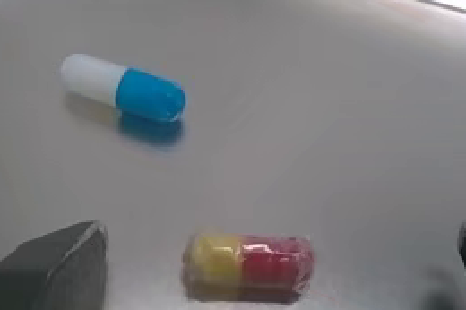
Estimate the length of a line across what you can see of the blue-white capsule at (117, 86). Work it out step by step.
True size ≈ 2.3 cm
Edge pixels: (61, 67), (183, 108)
Size in pixels = √((183 − 61)² + (108 − 67)²) = 129 px
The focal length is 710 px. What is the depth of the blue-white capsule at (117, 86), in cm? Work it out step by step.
Distance = focal length × true size / size in pixels = 710 × 2.3 / 129 = 12.7 cm
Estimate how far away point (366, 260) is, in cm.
10.6
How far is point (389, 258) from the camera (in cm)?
10.7
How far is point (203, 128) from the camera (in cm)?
12.0
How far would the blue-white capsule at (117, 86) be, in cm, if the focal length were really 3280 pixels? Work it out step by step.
Distance = focal length × true size / size in pixels = 3280 × 2.3 / 129 = 58.5 cm
